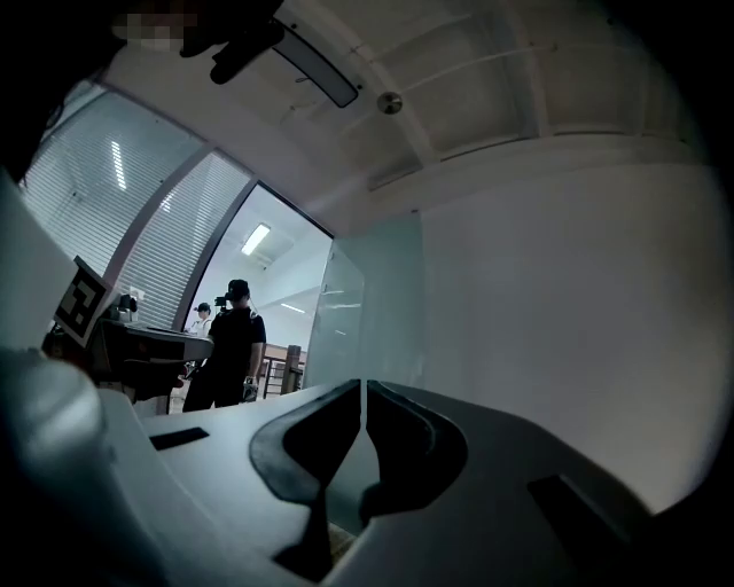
So how far is point (364, 210) from point (289, 350), in centimetres? 222 centimeters.
Which one is closer to the lens, point (289, 185) or point (364, 210), in this image? Point (289, 185).
How far into the scene is point (301, 148), counting from the camera, in centimetres? 145 centimeters.
Is point (361, 329) nearer the camera than point (289, 350) is? Answer yes or no. Yes.
How far does point (276, 248) lie from the point of view of this shot, in centimetres? 388 centimeters.
What's the depth of point (468, 149) in this frame, in centimetres? 159 centimeters.
